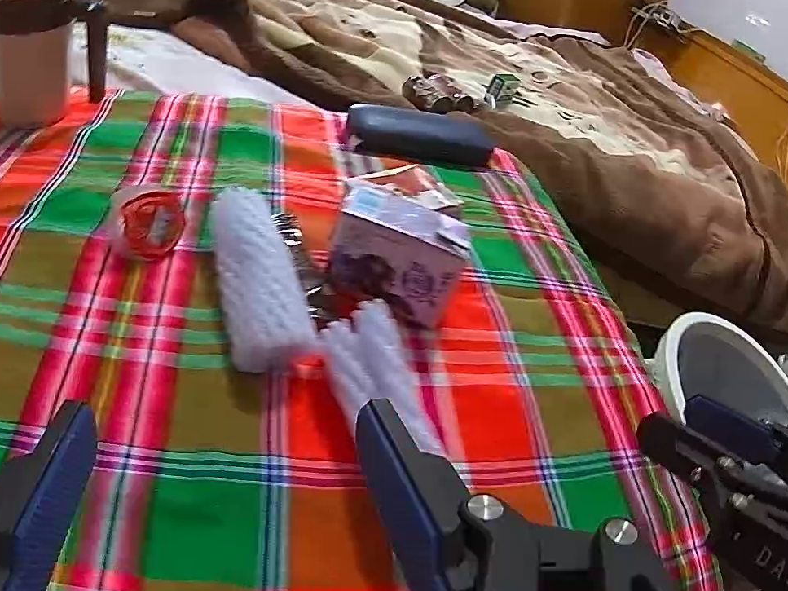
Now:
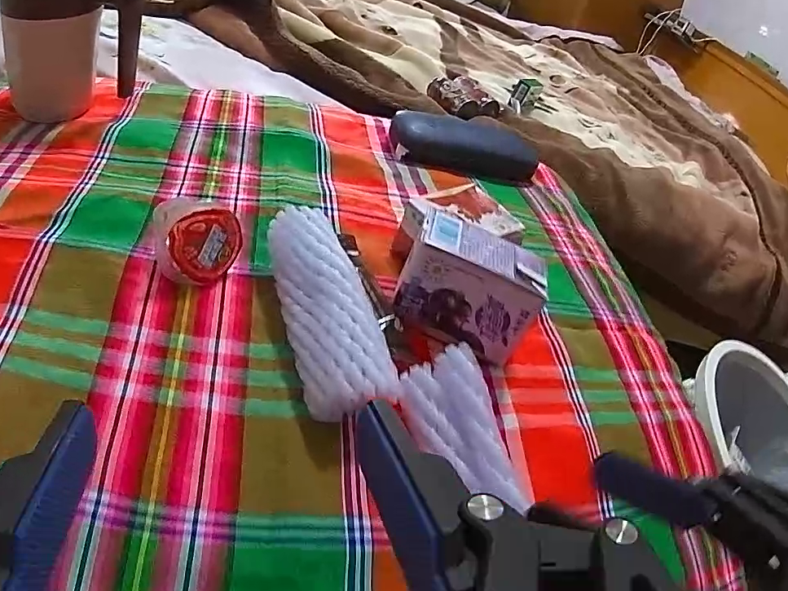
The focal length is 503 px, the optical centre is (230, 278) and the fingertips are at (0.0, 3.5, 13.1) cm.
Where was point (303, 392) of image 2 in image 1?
[230, 347]
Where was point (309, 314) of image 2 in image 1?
[237, 279]
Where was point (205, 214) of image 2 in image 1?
[150, 197]
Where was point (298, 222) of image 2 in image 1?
[234, 201]
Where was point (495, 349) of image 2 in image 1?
[424, 311]
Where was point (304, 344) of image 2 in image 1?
[232, 305]
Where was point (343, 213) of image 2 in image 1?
[290, 198]
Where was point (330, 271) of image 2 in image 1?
[257, 241]
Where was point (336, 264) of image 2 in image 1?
[264, 234]
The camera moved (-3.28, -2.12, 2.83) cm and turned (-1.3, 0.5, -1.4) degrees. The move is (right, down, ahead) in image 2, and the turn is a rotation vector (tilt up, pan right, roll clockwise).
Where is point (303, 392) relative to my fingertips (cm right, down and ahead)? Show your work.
In image 1: (230, 347)
Lens distortion: small
With the camera's turn undone = (230, 347) rotated by (1.3, -0.5, 1.4) degrees = (224, 335)
Parallax in x = 224 − 303 = -79 px
Pixels from centre = 224 − 230 = -6 px
Depth = (focal length × move right − pixels from centre × move ahead) ÷ parallax = (503 × (-3.28) − (-6) × 2.83) ÷ (-79) = (-1649.84 − (-16.98)) ÷ (-79) = -1632.86 ÷ (-79) = 20.7 cm
Right of the camera ≈ 3.1 cm
Down from the camera ≈ 4.8 cm
Offset = (right, down, depth) − fingertips = (3.1, 4.8, 20.7) − (0.0, 3.5, 13.1) = (3.1, 1.3, 7.6) cm
Between the fingers? no
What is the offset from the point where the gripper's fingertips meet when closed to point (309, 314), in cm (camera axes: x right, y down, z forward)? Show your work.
In image 1: (237, 279)
Lens distortion: small
With the camera's turn undone = (237, 279) rotated by (1.3, -0.5, 1.4) degrees = (233, 268)
Parallax in x = 233 − 309 = -76 px
Pixels from centre = 233 − 230 = 3 px
Depth = (focal length × move right − pixels from centre × move ahead) ÷ parallax = (503 × (-3.28) − 3 × 2.83) ÷ (-76) = (-1649.84 − 8.49) ÷ (-76) = -1658.33 ÷ (-76) = 21.8 cm
Right of the camera = (x − centre x) × depth ÷ focal length = (309 − 230) × 21.8 ÷ 503 = 3.4 cm
Down from the camera = (y − centre y) × depth ÷ focal length = (314 − 278) × 21.8 ÷ 503 = 1.6 cm
Offset = (right, down, depth) − fingertips = (3.4, 1.6, 21.8) − (0.0, 3.5, 13.1) = (3.4, -1.9, 8.7) cm
Between the fingers? no
